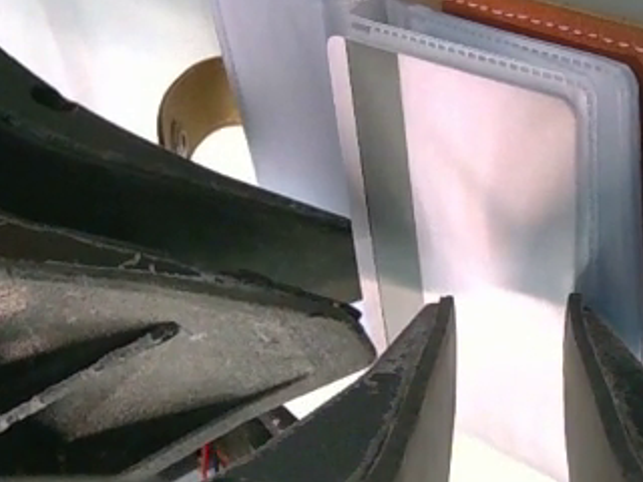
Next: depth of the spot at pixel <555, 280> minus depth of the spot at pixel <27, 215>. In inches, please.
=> Something like -2.1 inches.
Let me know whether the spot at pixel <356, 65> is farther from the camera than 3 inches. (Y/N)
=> Y
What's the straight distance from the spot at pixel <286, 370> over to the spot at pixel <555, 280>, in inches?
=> They're about 2.2 inches apart.
